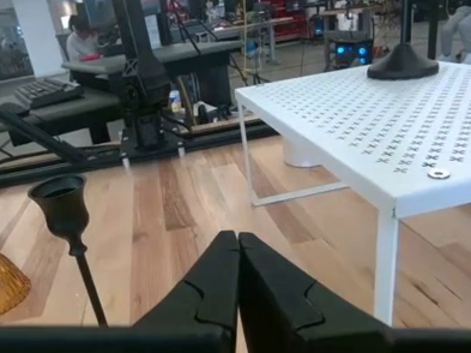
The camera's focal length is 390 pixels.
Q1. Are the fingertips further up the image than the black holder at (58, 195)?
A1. no

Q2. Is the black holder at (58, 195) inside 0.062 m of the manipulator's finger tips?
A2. no

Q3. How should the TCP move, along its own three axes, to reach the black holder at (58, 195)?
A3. 0.088 m to the left, then 0.024 m down, then 0.097 m forward

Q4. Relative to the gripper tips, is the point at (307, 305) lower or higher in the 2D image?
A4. lower

